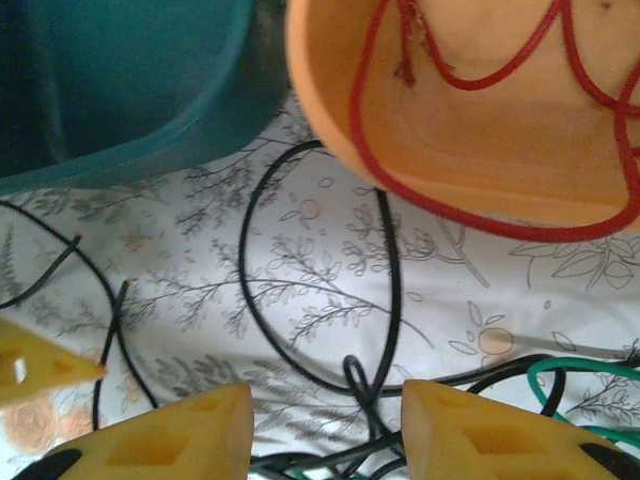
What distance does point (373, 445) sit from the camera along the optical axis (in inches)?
6.70

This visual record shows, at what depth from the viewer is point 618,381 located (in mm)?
150

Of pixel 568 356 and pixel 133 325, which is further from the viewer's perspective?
pixel 133 325

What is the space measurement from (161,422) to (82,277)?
0.591 ft

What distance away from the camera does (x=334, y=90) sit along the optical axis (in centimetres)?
12.4

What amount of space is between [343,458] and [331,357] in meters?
0.04

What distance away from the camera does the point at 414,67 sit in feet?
0.55

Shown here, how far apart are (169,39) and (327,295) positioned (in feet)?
0.48

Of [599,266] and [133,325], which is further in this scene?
[133,325]

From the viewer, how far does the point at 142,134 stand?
0.21 m

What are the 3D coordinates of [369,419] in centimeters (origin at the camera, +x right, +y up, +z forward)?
(2.1, -7.5, 17.4)

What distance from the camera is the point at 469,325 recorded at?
16.6 cm

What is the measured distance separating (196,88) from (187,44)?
0.88 inches

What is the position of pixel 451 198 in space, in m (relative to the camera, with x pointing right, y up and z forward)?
(0.034, 0.011, 0.108)

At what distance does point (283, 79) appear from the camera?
17.9 centimetres

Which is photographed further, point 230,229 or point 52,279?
point 52,279

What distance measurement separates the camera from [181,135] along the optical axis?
13.0 centimetres
